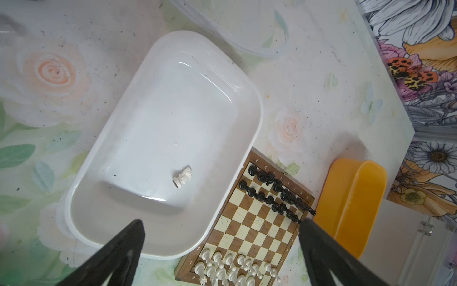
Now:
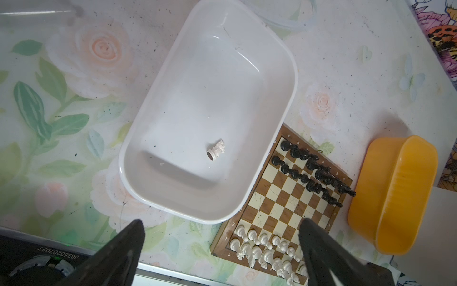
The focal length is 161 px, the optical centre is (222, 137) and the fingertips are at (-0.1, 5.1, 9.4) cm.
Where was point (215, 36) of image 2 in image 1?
[184, 62]
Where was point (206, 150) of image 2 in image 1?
[172, 177]
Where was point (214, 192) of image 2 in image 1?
[179, 218]
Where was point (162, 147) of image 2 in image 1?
[124, 176]
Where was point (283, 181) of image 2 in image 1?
[249, 203]
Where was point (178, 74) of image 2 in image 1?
[142, 101]
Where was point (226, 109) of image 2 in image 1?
[194, 136]
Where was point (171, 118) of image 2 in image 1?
[133, 146]
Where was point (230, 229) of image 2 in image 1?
[195, 253]
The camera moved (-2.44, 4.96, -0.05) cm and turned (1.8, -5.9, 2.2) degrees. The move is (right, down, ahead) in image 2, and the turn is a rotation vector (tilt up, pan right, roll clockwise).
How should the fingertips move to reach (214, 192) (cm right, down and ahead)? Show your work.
In image 1: (179, 218)
Lens distortion: small
Corrected for the turn = (179, 218) rotated by (-1.8, 5.9, -2.2) degrees = (199, 224)
Disparity in y = 224 − 192 = 32 px
Pixels from centre = 224 − 137 = 87 px
Depth = (focal length × move down − pixels from centre × move ahead) / disparity = (161 × 4.96 − 87 × (-0.05)) / 32 = (798.56 − (-4.35)) / 32 = 802.91 / 32 = 25.1 cm
Right of the camera ≈ -1.3 cm
Down from the camera ≈ 8.0 cm
From the fingertips = (right, down, depth) − fingertips = (-1.3, 8.0, 25.1) − (-0.1, 5.1, 9.4) = (-1.2, 2.9, 15.7) cm
Would the fingertips close on that exact spot? no
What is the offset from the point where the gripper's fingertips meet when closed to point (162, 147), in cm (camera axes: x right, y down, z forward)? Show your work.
In image 1: (124, 176)
Lens distortion: small
Corrected for the turn = (124, 176) rotated by (-1.8, 5.9, -2.2) degrees = (146, 182)
Disparity in y = 182 − 147 = 35 px
Pixels from centre = 182 − 137 = 45 px
Depth = (focal length × move down − pixels from centre × move ahead) / disparity = (161 × 4.96 − 45 × (-0.05)) / 35 = (798.56 − (-2.25)) / 35 = 800.81 / 35 = 22.9 cm
Right of the camera = (x − centre x) × depth / focal length = (162 − 222) × 22.9 / 161 = -8.5 cm
Down from the camera = (y − centre y) × depth / focal length = (147 − 137) × 22.9 / 161 = 1.4 cm
From the fingertips = (right, down, depth) − fingertips = (-8.5, 1.4, 22.9) − (-0.1, 5.1, 9.4) = (-8.4, -3.7, 13.5) cm
Would the fingertips close on that exact spot? no
